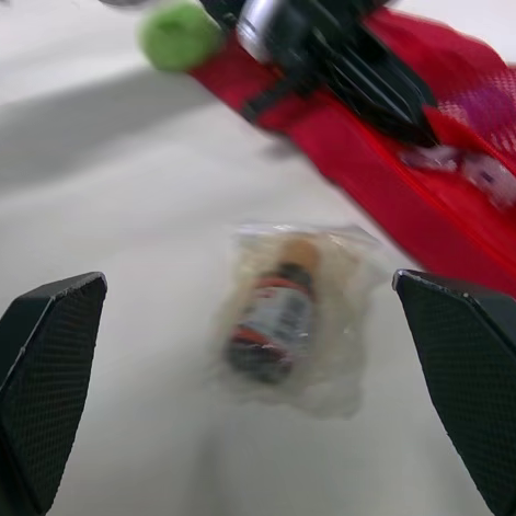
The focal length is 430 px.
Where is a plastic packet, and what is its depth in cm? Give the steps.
Pixel: (288, 345)
Opposite edges: (228, 298), (361, 328)
Size in the image = √((361 - 228)² + (328 - 298)²) = 136 px
Physical size ≈ 5.4 cm
Depth = focal length × physical size / size in the image = 430 × 5.4 / 136 = 17.1 cm
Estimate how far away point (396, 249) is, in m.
0.19
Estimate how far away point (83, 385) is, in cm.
8.4
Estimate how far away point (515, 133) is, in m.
0.22
